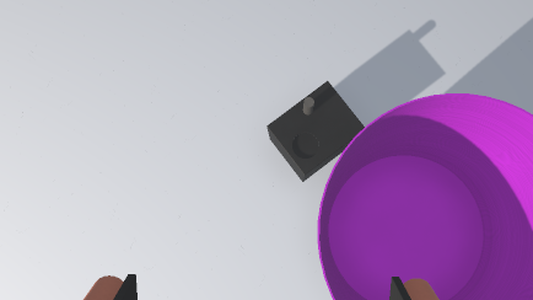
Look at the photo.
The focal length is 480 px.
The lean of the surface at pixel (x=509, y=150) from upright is 6 deg.
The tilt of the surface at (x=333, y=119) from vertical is 90 deg.
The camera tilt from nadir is 10 deg.
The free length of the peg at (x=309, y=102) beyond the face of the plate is 31mm.
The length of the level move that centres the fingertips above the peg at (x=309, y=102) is 143mm.
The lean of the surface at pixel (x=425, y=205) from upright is 90 deg.
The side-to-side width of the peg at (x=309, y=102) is 10mm.
